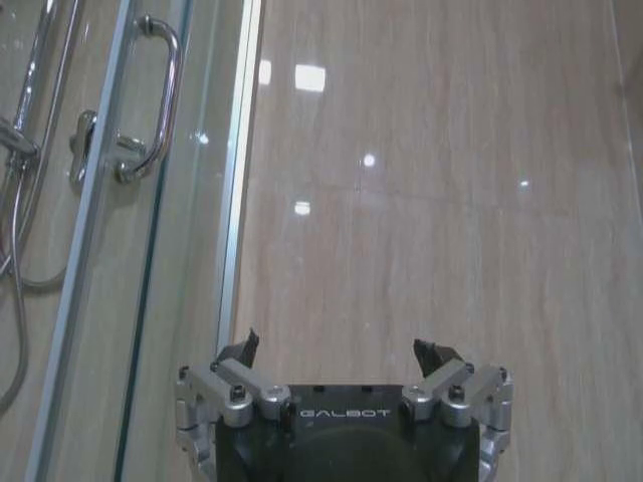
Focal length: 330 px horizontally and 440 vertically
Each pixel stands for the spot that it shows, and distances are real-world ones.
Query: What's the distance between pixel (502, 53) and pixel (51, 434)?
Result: Close to 1095 millimeters.
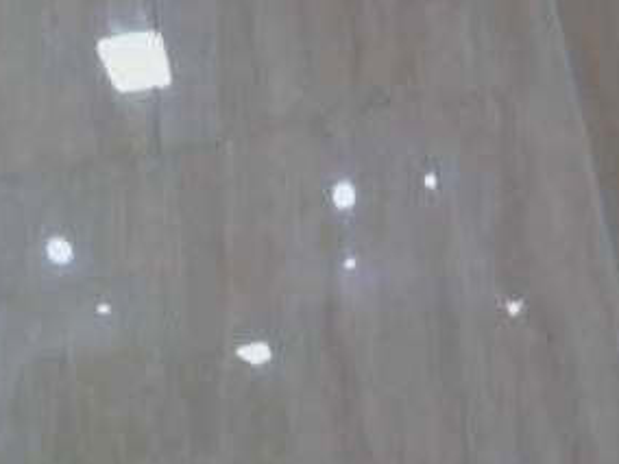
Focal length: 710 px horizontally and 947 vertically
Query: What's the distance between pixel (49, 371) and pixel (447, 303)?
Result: Close to 398 millimeters.
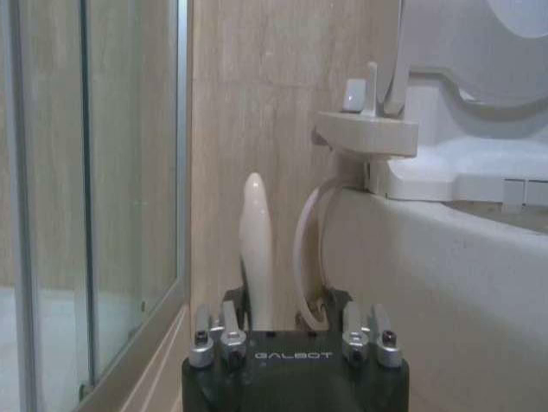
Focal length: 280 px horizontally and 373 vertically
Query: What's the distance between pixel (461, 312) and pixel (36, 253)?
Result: Close to 468 millimeters.
